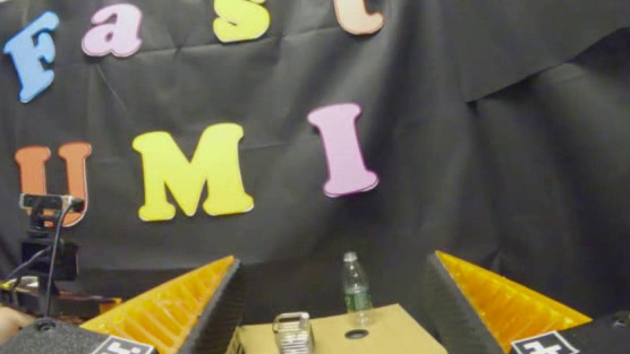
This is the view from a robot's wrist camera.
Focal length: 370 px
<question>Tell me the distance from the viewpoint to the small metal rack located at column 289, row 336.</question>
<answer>66.5 cm.</answer>
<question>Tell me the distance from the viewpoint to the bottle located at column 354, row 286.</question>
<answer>79.3 cm.</answer>
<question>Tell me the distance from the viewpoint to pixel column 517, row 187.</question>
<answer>88.2 cm.</answer>
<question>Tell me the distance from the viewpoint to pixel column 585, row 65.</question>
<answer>57.7 cm.</answer>
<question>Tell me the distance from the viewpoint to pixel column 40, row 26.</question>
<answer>101.0 cm.</answer>
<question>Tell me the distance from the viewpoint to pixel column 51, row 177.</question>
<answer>95.9 cm.</answer>
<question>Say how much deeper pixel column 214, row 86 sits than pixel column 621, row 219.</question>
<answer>56.3 cm.</answer>
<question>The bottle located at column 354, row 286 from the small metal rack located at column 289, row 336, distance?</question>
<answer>20.4 cm.</answer>
